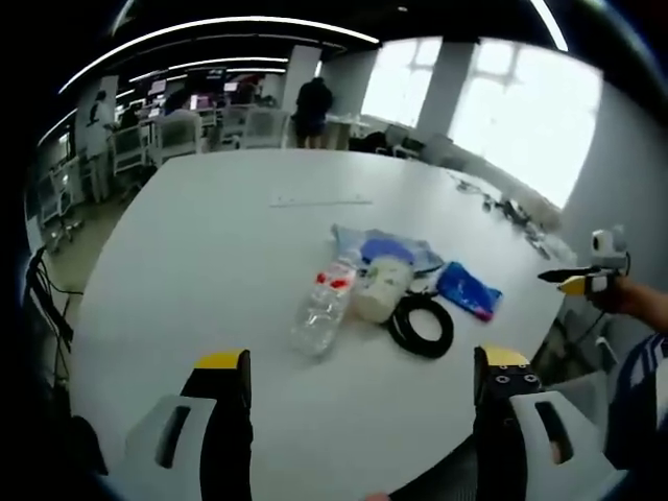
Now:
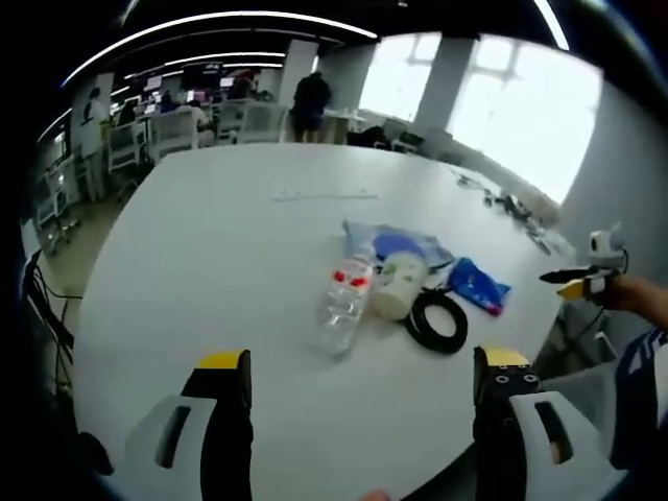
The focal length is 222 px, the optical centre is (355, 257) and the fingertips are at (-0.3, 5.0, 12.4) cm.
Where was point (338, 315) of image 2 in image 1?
[316, 315]
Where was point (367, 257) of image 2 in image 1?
[352, 260]
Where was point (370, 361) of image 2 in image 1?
[352, 363]
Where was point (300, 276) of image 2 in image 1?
[286, 278]
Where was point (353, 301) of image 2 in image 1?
[332, 301]
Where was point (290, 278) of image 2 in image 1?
[277, 280]
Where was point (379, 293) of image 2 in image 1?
[360, 296]
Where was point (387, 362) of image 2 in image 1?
[368, 364]
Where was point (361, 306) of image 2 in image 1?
[342, 308]
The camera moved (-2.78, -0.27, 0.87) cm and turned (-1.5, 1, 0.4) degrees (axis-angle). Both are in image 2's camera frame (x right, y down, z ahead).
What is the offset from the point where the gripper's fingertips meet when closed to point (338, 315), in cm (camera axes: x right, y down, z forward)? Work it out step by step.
Same point in image 1: (316, 315)
Lens distortion: too large to triangulate
Depth ≈ 25.6 cm
Right of the camera = (x - centre x) · depth / focal length = (338 - 355) · 25.6 / 222 = -2.0 cm
Down from the camera = (y - centre y) · depth / focal length = (315 - 257) · 25.6 / 222 = 6.7 cm
From the fingertips = (right, down, depth) - fingertips = (-2.0, 6.7, 25.6) - (-0.3, 5.0, 12.4) = (-1.7, 1.7, 13.2) cm
Between the fingers? no
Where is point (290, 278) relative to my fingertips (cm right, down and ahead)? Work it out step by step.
Same point in image 1: (277, 280)
Lens distortion: too large to triangulate
Depth ≈ 32.0 cm
Right of the camera ≈ -9.7 cm
Down from the camera ≈ 3.0 cm
From the fingertips = (right, down, depth) - fingertips = (-9.7, 3.0, 32.0) - (-0.3, 5.0, 12.4) = (-9.4, -2.0, 19.6) cm
Between the fingers? no
